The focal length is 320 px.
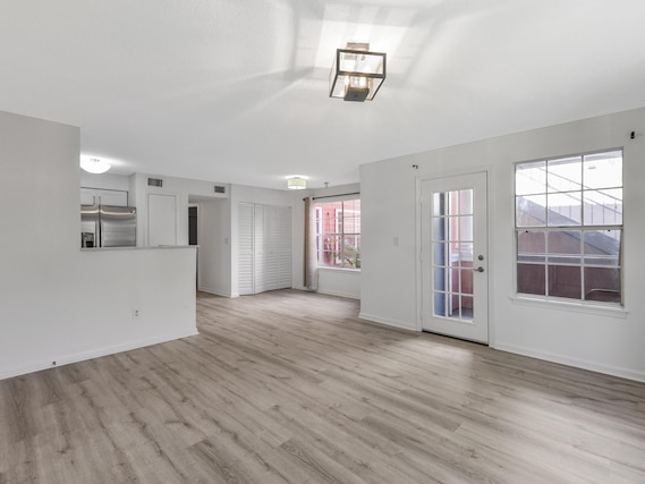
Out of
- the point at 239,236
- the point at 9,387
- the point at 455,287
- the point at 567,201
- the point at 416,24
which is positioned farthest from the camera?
the point at 239,236

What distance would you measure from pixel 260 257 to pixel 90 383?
4719mm

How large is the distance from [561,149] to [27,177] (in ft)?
17.4

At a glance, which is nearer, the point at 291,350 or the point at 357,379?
the point at 357,379

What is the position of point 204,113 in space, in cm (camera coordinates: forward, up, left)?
(298, 121, 112)

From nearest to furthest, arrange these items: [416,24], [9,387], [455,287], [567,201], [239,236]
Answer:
[416,24] < [9,387] < [567,201] < [455,287] < [239,236]

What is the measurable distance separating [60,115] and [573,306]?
5362mm

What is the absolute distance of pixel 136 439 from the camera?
2.03 meters

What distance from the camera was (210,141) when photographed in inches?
150

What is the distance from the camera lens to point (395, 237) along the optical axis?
15.2ft

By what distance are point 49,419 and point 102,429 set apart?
0.47 metres

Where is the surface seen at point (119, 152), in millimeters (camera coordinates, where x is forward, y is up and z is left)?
(4270, 1221, 2770)

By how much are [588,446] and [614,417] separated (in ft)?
1.77

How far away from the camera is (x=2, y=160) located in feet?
9.40

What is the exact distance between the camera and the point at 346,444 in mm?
2005

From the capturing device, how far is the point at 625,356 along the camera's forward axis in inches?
117

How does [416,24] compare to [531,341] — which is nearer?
[416,24]

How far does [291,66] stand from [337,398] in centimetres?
253

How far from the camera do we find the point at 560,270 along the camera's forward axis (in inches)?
136

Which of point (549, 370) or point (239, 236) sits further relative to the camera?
point (239, 236)

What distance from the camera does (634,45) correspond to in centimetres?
197

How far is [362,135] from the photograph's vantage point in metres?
3.63

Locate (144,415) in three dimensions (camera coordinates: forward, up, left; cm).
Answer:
(231, -128, 131)
